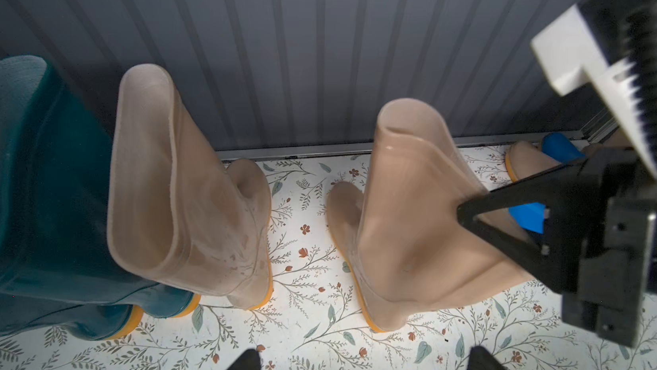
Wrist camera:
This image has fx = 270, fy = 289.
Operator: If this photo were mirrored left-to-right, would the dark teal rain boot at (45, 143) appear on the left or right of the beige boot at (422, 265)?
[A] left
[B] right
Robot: [B]
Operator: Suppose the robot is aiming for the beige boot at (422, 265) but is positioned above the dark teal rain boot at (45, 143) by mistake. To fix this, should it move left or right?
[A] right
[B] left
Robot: [A]
